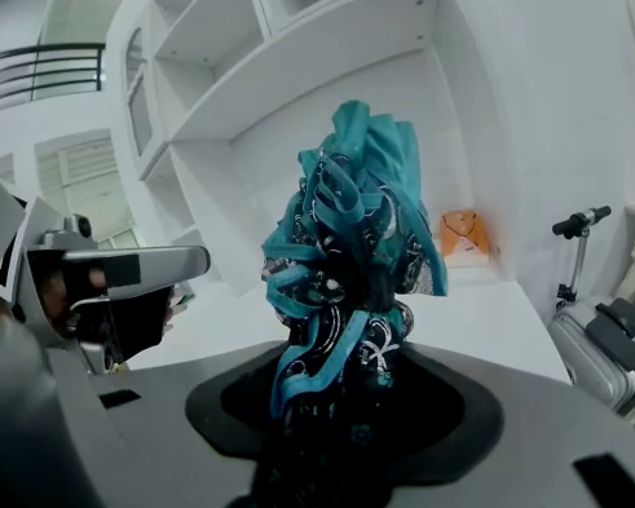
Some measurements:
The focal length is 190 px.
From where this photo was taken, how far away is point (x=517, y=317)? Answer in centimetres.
18.4 centimetres
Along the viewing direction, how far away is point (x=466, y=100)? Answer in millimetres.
240 millimetres
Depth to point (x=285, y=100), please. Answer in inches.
18.9 inches
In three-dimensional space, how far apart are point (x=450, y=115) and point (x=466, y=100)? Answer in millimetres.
115 millimetres
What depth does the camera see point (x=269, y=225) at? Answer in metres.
0.743 metres
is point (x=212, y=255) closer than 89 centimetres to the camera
yes
